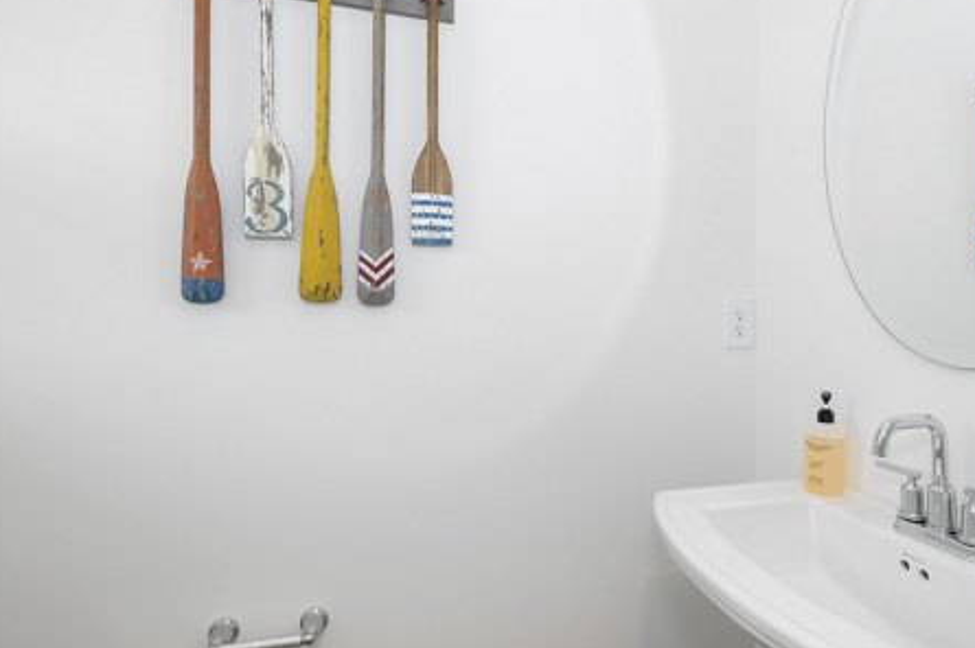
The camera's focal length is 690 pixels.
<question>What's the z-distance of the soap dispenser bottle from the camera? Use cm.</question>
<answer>130 cm.</answer>
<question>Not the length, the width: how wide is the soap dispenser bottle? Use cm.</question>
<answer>7 cm.</answer>
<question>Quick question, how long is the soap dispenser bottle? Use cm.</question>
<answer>20 cm.</answer>
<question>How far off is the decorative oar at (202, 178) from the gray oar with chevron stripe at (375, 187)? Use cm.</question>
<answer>29 cm.</answer>
